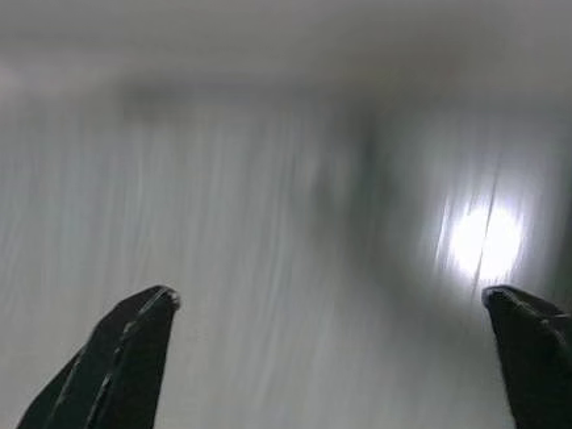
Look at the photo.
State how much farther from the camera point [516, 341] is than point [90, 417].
26 mm
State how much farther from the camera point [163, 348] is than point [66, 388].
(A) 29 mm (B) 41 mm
(A)
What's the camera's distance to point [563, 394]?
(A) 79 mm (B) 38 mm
(A)
